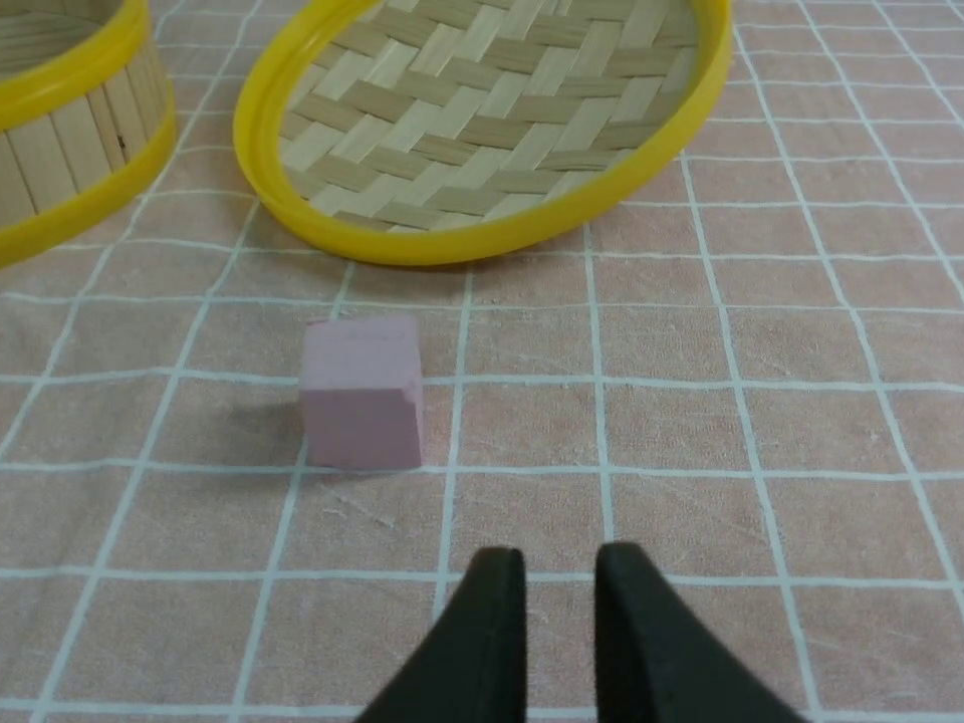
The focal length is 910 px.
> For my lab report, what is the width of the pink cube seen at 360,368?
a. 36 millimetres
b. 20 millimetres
a.
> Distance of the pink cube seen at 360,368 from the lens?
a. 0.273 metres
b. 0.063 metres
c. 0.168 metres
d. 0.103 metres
a.
